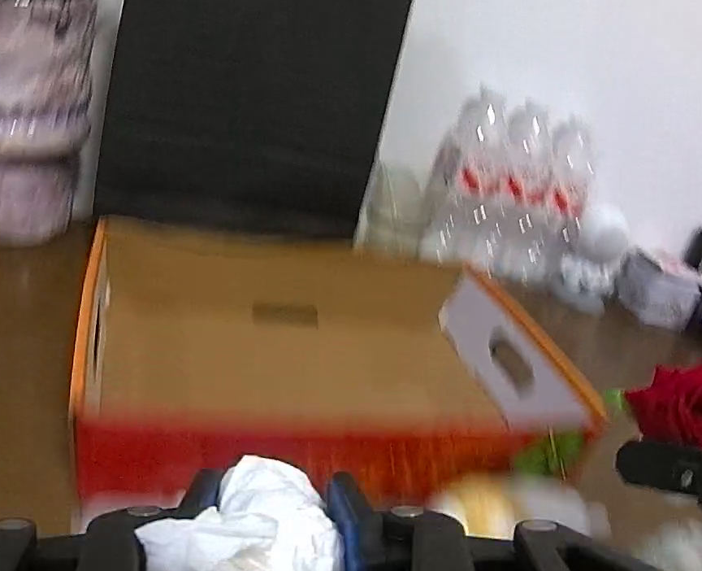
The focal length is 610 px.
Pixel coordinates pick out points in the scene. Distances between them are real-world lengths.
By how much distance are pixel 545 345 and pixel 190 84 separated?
0.37 m

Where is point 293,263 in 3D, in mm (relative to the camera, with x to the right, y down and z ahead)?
(-47, -18, 496)

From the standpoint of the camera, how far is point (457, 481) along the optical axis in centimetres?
34.5

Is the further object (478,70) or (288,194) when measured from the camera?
(478,70)

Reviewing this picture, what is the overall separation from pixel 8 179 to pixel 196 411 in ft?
1.02

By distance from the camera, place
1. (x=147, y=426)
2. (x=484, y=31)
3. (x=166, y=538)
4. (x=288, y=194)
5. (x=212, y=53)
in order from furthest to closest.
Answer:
(x=484, y=31) > (x=288, y=194) > (x=212, y=53) > (x=147, y=426) > (x=166, y=538)

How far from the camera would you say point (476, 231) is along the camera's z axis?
712 millimetres

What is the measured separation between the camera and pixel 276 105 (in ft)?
1.74

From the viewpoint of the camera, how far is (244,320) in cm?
50.5

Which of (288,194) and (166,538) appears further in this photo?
(288,194)

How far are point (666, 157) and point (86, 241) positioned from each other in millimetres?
756

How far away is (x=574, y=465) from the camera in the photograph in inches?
14.95

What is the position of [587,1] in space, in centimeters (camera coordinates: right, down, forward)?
(29.7, -34.9, 64.9)

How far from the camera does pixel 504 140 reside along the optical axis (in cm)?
67.4

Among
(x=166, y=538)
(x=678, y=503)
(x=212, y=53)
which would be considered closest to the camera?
(x=166, y=538)

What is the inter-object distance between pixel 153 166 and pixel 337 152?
16.9 cm

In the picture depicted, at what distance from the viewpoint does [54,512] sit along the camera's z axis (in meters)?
0.28

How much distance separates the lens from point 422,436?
315mm

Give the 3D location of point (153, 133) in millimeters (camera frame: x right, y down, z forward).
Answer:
(-173, -138, 513)

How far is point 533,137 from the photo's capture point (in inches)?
26.81

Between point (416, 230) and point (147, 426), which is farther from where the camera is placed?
point (416, 230)

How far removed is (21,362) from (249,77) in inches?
12.16
